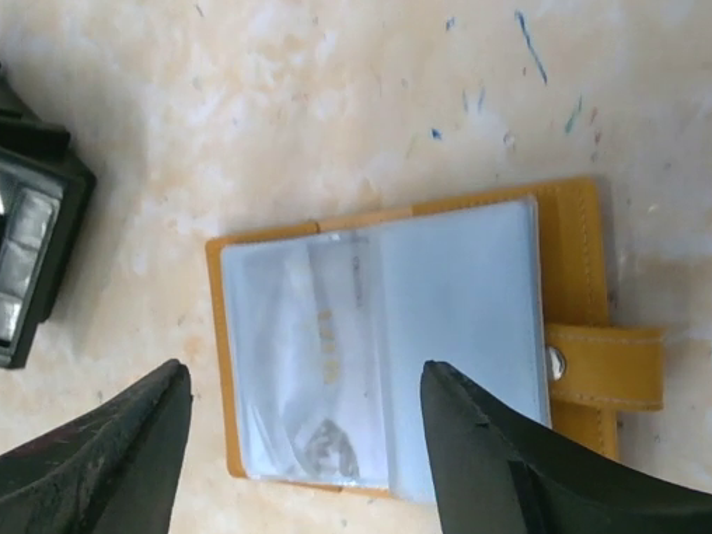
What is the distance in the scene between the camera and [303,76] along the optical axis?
9.32 inches

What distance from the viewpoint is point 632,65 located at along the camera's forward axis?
0.173m

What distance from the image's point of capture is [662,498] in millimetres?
68

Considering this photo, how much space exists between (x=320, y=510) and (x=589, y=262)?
0.474 feet

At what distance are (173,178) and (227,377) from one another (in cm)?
9.7

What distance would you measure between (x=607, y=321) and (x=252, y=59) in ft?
0.560

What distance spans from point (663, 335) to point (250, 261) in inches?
5.84

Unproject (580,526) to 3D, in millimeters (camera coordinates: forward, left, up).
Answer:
(63, -23, -27)

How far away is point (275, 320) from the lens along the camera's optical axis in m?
0.236

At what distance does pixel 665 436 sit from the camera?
0.172 metres

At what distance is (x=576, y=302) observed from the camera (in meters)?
0.173

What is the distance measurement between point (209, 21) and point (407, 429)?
190mm

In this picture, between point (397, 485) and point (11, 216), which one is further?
point (11, 216)

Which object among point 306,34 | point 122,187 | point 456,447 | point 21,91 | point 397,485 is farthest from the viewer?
point 21,91

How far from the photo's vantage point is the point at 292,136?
241 mm

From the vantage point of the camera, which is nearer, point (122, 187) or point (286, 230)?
point (286, 230)

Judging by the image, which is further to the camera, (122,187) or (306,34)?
(122,187)

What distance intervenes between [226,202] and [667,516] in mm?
234

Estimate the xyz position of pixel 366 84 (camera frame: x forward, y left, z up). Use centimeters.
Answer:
(22.1, -0.3, 6.6)

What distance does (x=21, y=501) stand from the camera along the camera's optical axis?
0.064 meters

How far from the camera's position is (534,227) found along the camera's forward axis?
17.1cm

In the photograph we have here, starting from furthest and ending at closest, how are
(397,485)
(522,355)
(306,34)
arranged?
1. (306,34)
2. (397,485)
3. (522,355)

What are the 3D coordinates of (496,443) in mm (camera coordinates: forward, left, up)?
(93, -21, -27)
